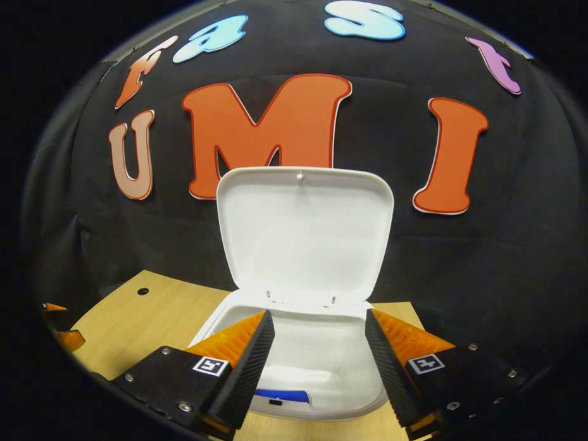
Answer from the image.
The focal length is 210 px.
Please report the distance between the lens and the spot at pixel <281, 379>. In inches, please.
The depth is 11.6in.

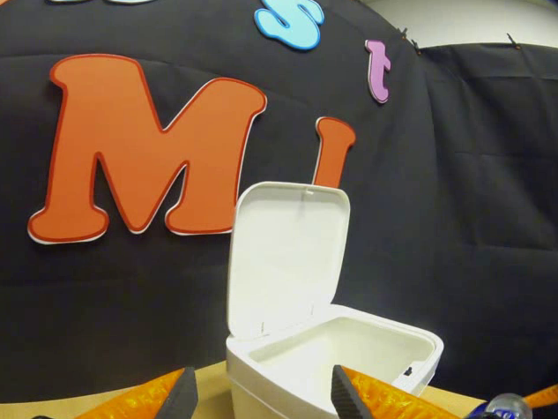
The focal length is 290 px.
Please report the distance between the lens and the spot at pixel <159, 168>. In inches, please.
The depth is 15.8in.

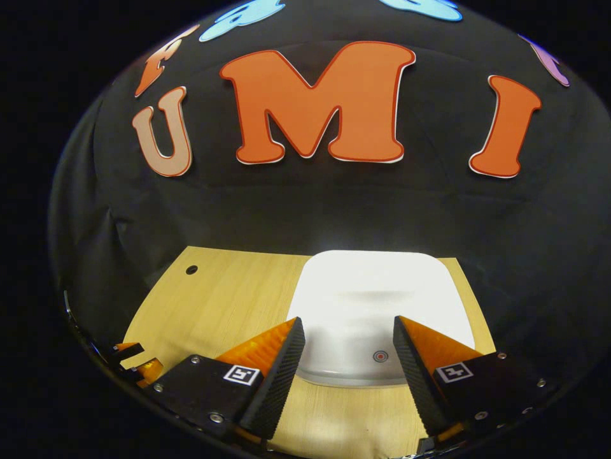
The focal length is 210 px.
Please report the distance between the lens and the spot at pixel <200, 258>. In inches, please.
The depth is 28.8in.

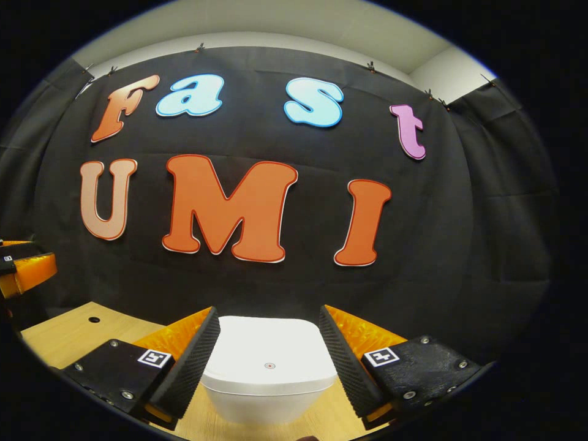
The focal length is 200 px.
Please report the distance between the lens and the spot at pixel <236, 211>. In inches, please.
The depth is 20.8in.

